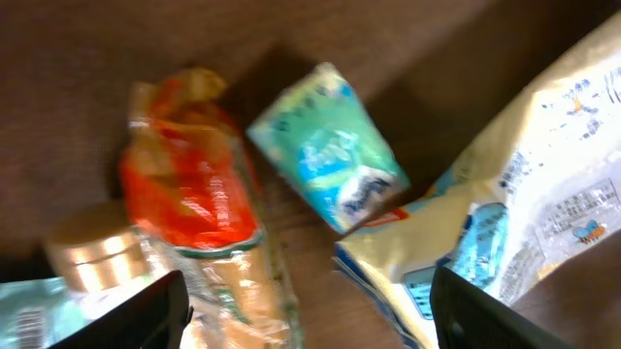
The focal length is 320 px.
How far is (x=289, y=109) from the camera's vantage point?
146 millimetres

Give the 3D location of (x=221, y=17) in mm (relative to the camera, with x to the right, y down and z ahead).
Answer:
(-46, -81, 160)

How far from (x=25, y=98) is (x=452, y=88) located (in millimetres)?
232

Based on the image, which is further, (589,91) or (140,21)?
(140,21)

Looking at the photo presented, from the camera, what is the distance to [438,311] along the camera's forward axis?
90mm

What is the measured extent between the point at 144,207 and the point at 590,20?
24.3cm

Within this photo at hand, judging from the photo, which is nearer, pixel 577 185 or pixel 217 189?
pixel 217 189

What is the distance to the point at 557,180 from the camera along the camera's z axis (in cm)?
16.2

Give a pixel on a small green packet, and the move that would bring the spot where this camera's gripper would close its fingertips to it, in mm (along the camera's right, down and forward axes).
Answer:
(325, 159), offset (7, -41, 54)

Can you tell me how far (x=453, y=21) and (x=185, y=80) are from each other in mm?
141

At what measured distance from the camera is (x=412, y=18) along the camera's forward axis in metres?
0.17

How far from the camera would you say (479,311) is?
0.229ft

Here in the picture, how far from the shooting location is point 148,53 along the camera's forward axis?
0.535 feet

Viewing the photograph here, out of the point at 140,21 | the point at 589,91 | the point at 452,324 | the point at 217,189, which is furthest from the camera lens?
the point at 140,21

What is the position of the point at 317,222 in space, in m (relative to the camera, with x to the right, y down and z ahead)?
(0.004, 0.029, 0.195)

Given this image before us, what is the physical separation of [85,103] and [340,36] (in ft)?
0.46

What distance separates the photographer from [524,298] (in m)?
0.22

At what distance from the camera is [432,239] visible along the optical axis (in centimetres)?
13.5
